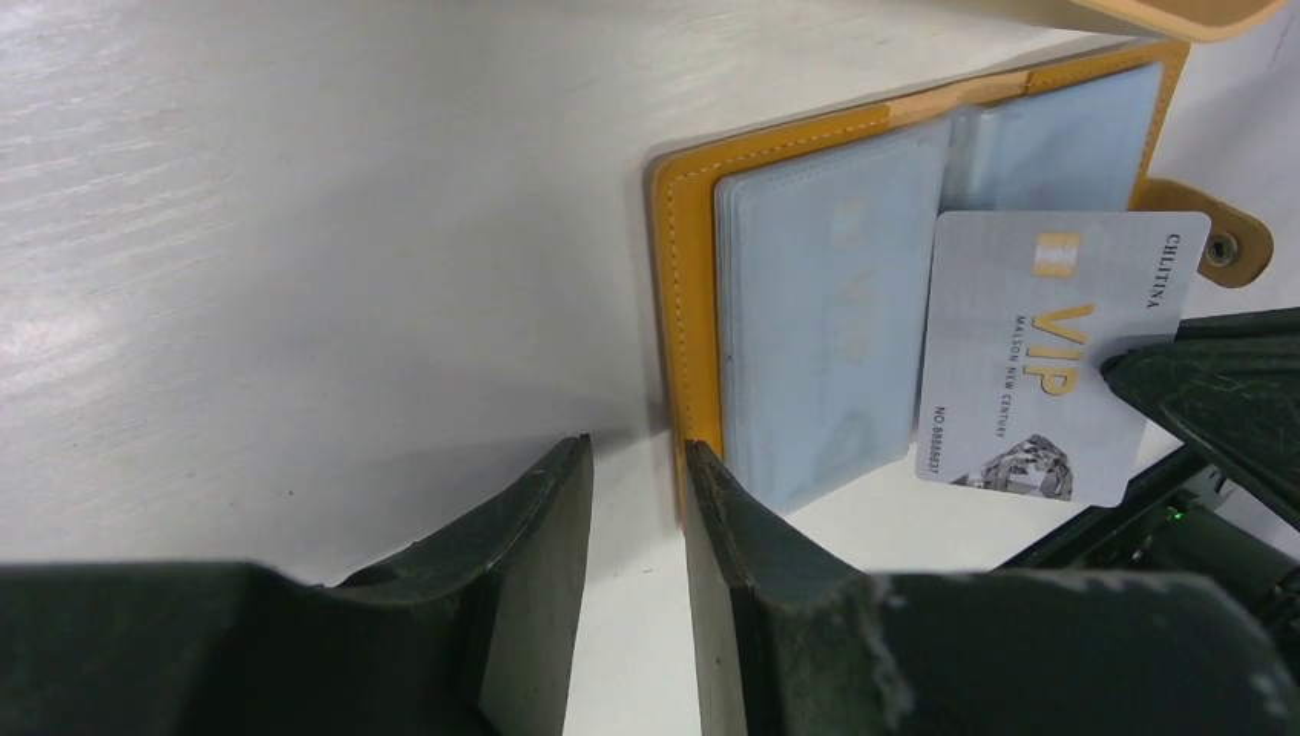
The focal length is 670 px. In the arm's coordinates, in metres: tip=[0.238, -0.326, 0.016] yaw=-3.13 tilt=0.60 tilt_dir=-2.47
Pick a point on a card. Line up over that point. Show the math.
Card: at (1058, 284)
Going straight down, the gripper lands at: (626, 435)
Gap right in the image ≈ 0.101 m
Gap up in the image ≈ 0.028 m
Image right, in the arm's axes = (cos(yaw), sin(yaw)) = (cos(-3.13), sin(-3.13)) = (-1.000, -0.012)
Image up, in the arm's axes = (-sin(yaw), cos(yaw)) = (0.012, -1.000)
Move = gap right × image right + gap up × image up = 0.101 × (-1.000, -0.012) + 0.028 × (0.012, -1.000) = (-0.101, -0.029) m
Target = tip + move = (0.238, -0.326) + (-0.101, -0.029) = (0.137, -0.355) m
Distance to move = √((-0.101)² + (-0.029)²) = 0.105 m
Lined up already (within 0.02 m)? 0.105 ≥ 0.02, so no
